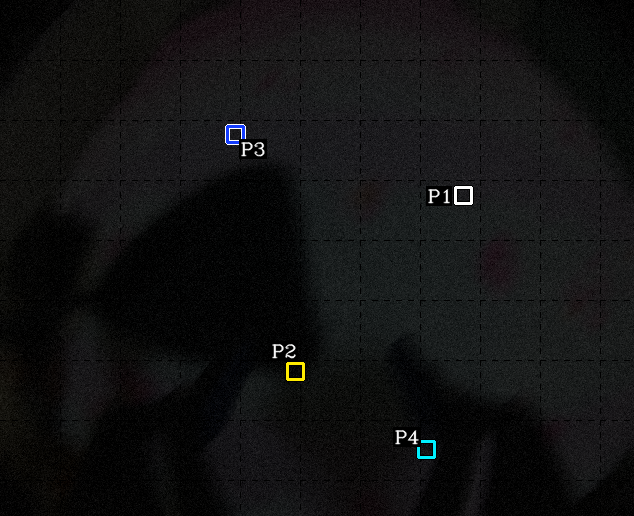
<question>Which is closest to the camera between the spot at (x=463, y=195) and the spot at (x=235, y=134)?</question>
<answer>the spot at (x=463, y=195)</answer>
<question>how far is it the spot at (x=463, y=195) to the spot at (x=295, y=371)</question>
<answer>about 26.4 centimetres</answer>
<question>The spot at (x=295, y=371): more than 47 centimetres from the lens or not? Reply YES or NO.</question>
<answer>NO</answer>
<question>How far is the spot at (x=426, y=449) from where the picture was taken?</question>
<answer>about 16.2 centimetres</answer>
